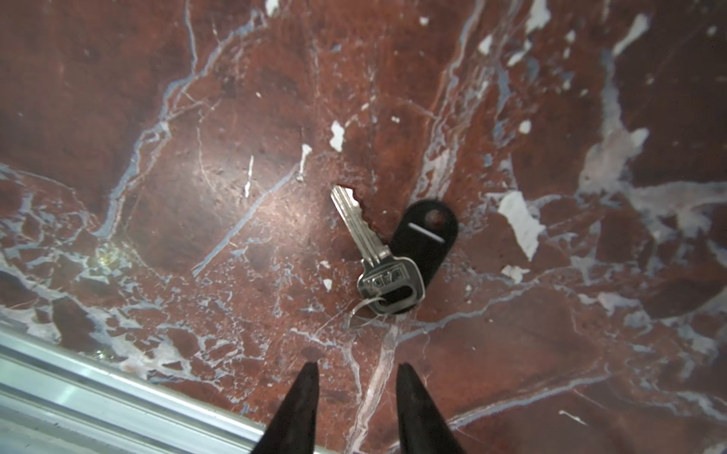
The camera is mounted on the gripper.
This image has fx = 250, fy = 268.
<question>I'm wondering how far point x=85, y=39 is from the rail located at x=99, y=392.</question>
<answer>16.3 centimeters.</answer>
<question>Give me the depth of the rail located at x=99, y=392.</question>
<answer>14.1 centimeters.</answer>
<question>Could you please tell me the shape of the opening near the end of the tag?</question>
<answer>A round hole</answer>
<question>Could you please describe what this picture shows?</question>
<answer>A metal key and a black tag lie on a reddish-brown marbled surface with white veins, with dark gripper fingers at the bottom edge and a silver metal rail in the lower left corner.</answer>
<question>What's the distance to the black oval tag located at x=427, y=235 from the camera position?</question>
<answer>9.7 centimeters.</answer>
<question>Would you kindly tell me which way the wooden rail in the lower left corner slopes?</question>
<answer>The rail there looks like silver metal rather than wood, and it slopes down to the right.</answer>
